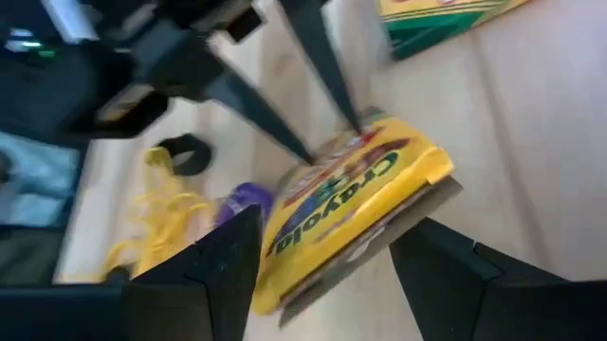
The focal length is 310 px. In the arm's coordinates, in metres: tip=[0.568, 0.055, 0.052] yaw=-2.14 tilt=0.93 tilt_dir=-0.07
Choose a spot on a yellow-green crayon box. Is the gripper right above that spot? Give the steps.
Yellow-green crayon box: pixel (422, 22)
Going straight down, the gripper lands at: (331, 221)
Error right in the image ≈ 0.040 m
Error up in the image ≈ 0.111 m
Image right, in the arm's axes = (cos(yaw), sin(yaw)) = (cos(-2.14), sin(-2.14)) = (-0.539, -0.842)
Image up, in the arm's axes = (-sin(yaw), cos(yaw)) = (0.842, -0.539)
Move = error right * image right + error up * image up = 0.040 * (-0.539, -0.842) + 0.111 * (0.842, -0.539) = (0.072, -0.094) m
Target = tip + move = (0.568, 0.055) + (0.072, -0.094) = (0.640, -0.039) m
Distance to move = sqrt(0.072^2 + (-0.094)^2) = 0.118 m
Lined up (within 0.02 m)? 0.118 >= 0.02, so no
